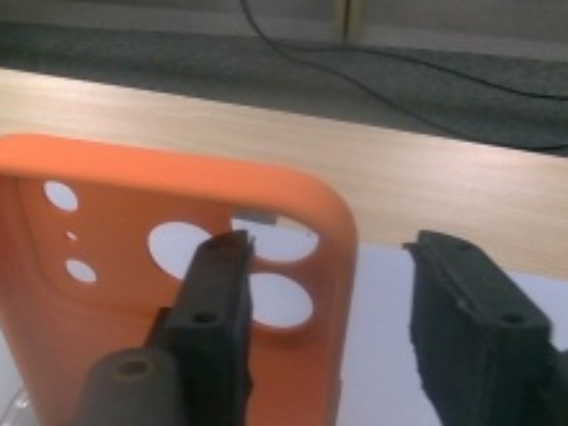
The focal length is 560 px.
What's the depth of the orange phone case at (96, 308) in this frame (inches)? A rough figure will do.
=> Estimated at 5 inches.
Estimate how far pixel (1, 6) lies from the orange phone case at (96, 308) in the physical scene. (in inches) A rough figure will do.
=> approx 73 inches
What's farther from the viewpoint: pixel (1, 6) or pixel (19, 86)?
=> Pixel (1, 6) is further.
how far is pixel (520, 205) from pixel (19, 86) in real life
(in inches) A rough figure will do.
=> Just about 13 inches.
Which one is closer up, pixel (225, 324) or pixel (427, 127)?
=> Pixel (225, 324), by the look of it.
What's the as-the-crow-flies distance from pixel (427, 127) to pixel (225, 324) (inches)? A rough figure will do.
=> That's roughly 52 inches.
